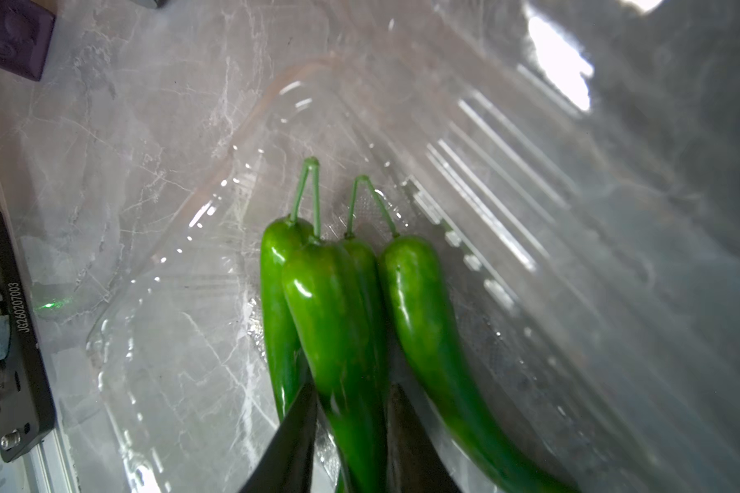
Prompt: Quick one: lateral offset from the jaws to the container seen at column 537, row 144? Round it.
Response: The horizontal offset in the image from the tool tip to the container seen at column 537, row 144 is 7 centimeters right.

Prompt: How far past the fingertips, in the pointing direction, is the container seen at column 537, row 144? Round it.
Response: Projected onto the approach axis, the distance from the fingertips to the container seen at column 537, row 144 comes to 4 centimeters.

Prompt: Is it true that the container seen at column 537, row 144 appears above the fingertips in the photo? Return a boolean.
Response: True.

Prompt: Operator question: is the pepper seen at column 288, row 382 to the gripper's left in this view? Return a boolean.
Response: true

